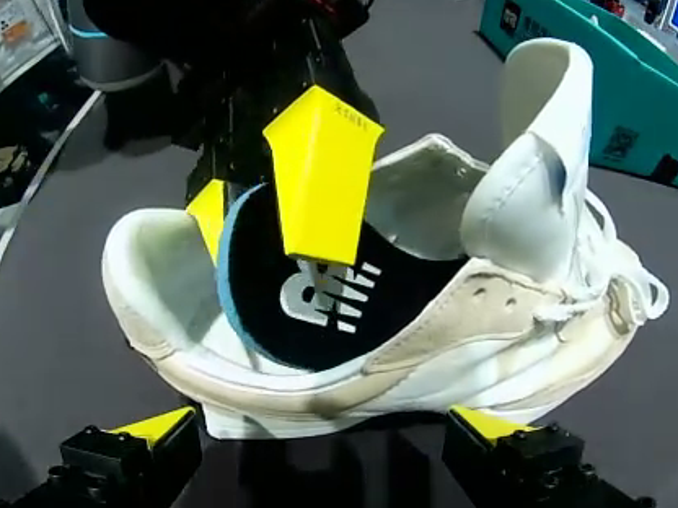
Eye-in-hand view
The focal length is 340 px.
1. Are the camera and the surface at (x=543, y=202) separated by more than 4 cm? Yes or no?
yes
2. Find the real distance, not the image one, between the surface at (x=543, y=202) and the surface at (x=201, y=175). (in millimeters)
They're about 129 mm apart.
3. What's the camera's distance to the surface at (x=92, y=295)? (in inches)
Its depth is about 8.3 in.
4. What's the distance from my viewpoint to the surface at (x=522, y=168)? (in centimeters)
The surface at (x=522, y=168) sits about 6.4 cm away.
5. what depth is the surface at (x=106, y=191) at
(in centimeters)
27.1 cm from the camera.
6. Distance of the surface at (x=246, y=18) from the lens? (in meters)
0.099 m from the camera.
